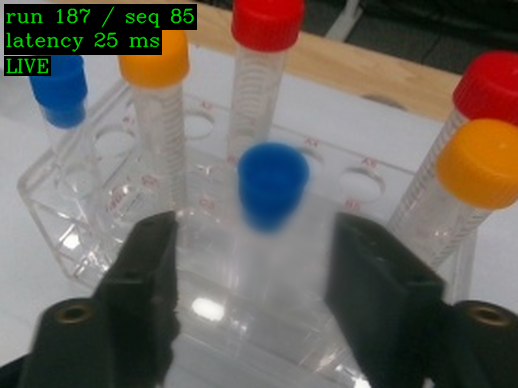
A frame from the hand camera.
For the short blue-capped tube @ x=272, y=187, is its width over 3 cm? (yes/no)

no

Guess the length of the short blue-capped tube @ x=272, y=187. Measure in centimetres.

I make the short blue-capped tube @ x=272, y=187 about 2.2 cm.

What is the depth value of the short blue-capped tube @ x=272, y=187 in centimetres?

It's about 9.4 cm away.

